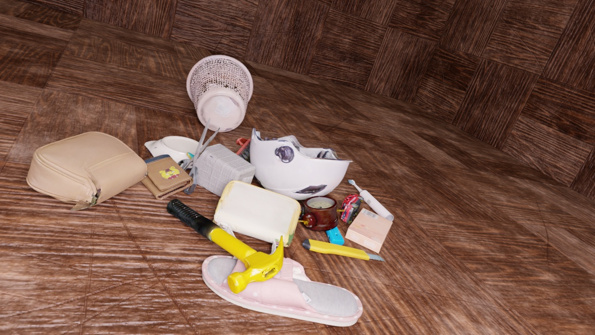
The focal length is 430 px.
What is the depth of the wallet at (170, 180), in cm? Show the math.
Opposite edges: (147, 159), (177, 192)
True size parallel to the image plane ≈ 9.6 cm
Apparent size = √((177 − 147)² + (192 − 159)²) = 45 px
Distance from the camera = focal length × true size / apparent size = 430 × 9.6 / 45 = 91.7 cm
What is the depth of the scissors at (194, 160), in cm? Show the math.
Opposite edges: (218, 128), (191, 193)
True size parallel to the image plane ≈ 15.7 cm
Apparent size = √((218 − 191)² + (193 − 128)²) = 70 px
Distance from the camera = focal length × true size / apparent size = 430 × 15.7 / 70 = 96.4 cm
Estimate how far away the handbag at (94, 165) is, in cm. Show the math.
Opposite edges: (31, 188), (135, 153)
True size parallel to the image plane ≈ 20.8 cm
Apparent size = √((135 − 31)² + (188 − 153)²) = 110 px
Distance from the camera = focal length × true size / apparent size = 430 × 20.8 / 110 = 81.3 cm
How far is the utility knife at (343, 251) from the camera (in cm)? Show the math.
Opposite edges: (302, 243), (384, 260)
True size parallel to the image plane ≈ 17.7 cm
Apparent size = √((384 − 302)² + (260 − 243)²) = 84 px
Distance from the camera = focal length × true size / apparent size = 430 × 17.7 / 84 = 90.6 cm
